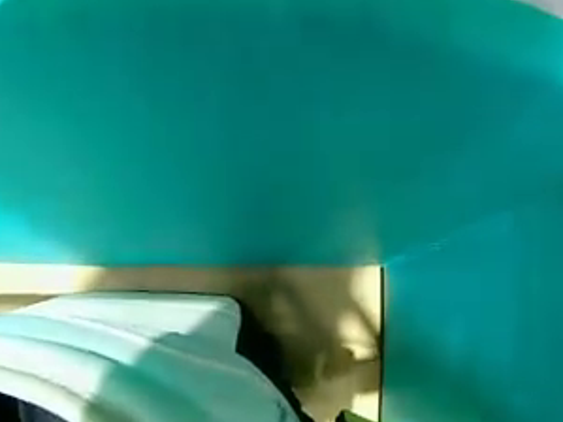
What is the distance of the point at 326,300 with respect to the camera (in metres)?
0.154

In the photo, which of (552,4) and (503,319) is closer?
(503,319)

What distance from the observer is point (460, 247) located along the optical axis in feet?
0.348

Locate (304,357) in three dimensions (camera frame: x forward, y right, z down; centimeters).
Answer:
(14.9, 0.9, 5.7)

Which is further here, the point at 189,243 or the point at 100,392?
the point at 189,243

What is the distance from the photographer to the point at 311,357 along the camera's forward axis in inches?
5.90

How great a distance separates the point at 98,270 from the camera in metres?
0.144

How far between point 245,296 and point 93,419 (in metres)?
0.093

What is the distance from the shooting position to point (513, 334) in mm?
79

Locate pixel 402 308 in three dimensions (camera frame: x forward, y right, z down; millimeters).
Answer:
(141, 45, 35)

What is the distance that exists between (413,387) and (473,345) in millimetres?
41

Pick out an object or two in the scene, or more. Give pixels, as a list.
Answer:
- pale shoe (74, 366)

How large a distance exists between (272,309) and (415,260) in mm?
57

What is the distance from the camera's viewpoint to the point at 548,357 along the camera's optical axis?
0.065 m

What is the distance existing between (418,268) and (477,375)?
47 mm

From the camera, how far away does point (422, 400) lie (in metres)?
0.118

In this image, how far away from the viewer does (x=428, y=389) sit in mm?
115

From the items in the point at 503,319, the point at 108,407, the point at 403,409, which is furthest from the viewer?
the point at 403,409
